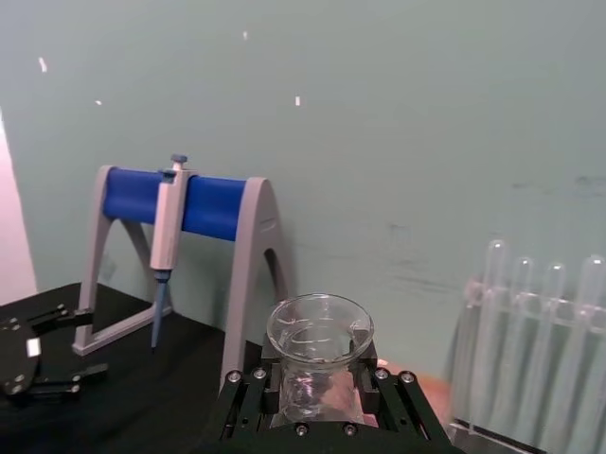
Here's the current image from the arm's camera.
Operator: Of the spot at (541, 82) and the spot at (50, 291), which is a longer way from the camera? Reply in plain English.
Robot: The spot at (50, 291) is more distant.
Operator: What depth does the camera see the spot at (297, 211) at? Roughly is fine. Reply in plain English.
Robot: Approximately 49 centimeters.
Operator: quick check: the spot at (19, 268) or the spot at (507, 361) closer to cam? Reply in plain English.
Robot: Going with the spot at (507, 361).
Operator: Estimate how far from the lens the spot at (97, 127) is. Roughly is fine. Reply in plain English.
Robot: 68 centimeters or so.
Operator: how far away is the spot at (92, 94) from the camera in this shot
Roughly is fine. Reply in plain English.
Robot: 67 centimeters.
